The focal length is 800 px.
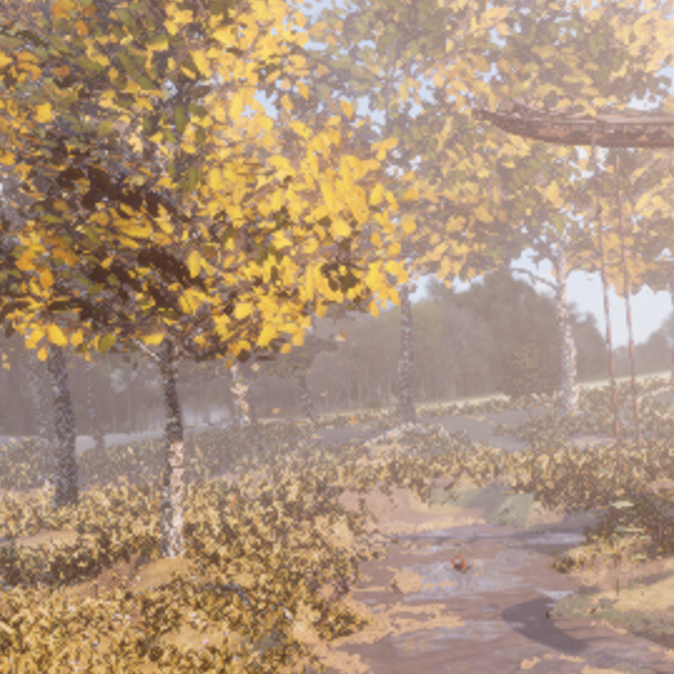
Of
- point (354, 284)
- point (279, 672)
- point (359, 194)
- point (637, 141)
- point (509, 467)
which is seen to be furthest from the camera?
point (509, 467)

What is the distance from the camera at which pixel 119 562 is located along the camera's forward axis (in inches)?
939

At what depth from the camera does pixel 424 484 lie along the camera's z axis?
136 ft

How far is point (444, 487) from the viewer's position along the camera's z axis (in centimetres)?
4079

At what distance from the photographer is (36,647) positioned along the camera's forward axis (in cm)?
1621

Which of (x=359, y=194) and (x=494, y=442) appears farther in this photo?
(x=494, y=442)

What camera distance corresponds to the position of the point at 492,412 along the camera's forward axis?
75388 mm

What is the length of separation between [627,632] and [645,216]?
2164 inches

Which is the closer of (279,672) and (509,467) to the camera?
(279,672)

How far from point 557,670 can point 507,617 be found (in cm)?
426

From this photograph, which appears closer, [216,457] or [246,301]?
[246,301]

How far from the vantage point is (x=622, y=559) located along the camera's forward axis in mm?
25130

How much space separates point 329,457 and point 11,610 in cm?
3976

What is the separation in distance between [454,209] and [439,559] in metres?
35.6

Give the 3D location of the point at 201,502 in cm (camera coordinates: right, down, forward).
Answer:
(-621, 754, 3505)

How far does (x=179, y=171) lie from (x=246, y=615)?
1036cm

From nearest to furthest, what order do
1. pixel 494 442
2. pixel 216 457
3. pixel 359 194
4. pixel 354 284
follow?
pixel 359 194 < pixel 354 284 < pixel 494 442 < pixel 216 457

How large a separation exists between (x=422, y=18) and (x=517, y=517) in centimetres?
4245

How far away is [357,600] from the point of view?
22546mm

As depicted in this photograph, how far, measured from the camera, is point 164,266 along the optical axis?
16.9m

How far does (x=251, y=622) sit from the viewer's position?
59.0 ft

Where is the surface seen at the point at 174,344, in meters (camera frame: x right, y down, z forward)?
(-4.76, 0.29, 22.71)

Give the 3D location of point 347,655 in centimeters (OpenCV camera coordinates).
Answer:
(17, 705, 1708)
